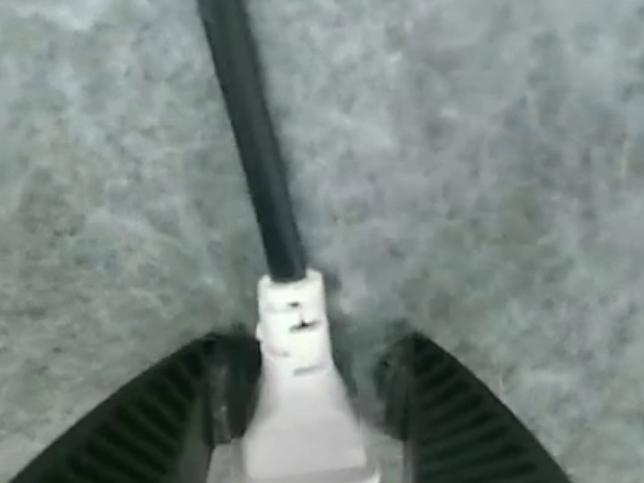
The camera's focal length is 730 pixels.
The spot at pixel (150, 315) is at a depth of 11.2 centimeters.
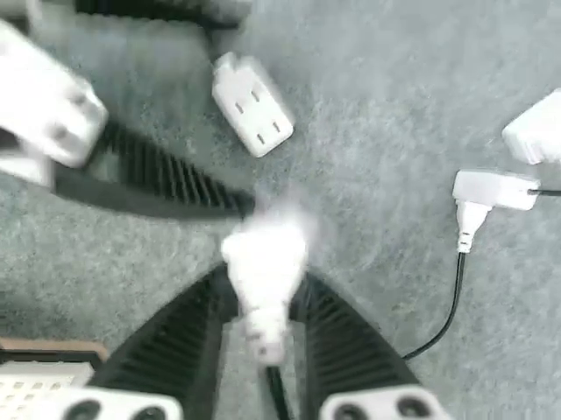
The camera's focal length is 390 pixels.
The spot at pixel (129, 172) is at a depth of 11.2 centimeters.
